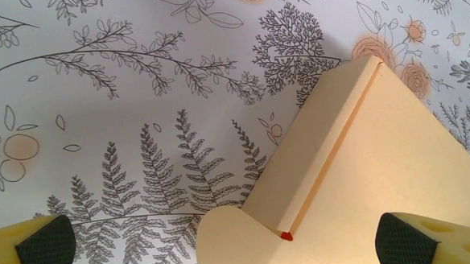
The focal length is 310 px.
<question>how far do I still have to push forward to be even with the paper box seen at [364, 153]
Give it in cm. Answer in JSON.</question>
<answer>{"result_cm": 5.7}</answer>
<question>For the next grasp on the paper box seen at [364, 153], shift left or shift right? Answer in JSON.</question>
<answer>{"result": "right"}</answer>
